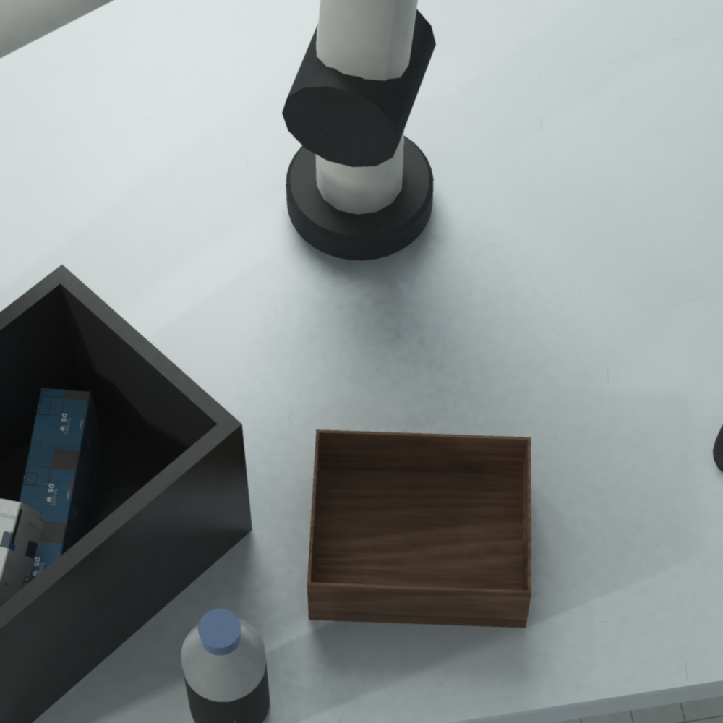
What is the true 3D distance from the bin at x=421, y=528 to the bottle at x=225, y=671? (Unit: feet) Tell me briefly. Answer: The distance separating the bin at x=421, y=528 and the bottle at x=225, y=671 is roughly 0.8 feet.
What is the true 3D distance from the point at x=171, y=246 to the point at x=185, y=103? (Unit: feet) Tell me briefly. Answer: The distance separating the point at x=171, y=246 and the point at x=185, y=103 is roughly 0.5 feet.
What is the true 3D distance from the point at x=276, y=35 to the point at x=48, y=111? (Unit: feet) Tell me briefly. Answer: The distance separating the point at x=276, y=35 and the point at x=48, y=111 is roughly 0.7 feet.
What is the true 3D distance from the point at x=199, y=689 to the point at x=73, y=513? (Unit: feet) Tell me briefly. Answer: The distance separating the point at x=199, y=689 and the point at x=73, y=513 is roughly 0.6 feet.
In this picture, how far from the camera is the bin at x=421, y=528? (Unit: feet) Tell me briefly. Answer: The bin at x=421, y=528 lies at roughly 5.4 feet from the camera.
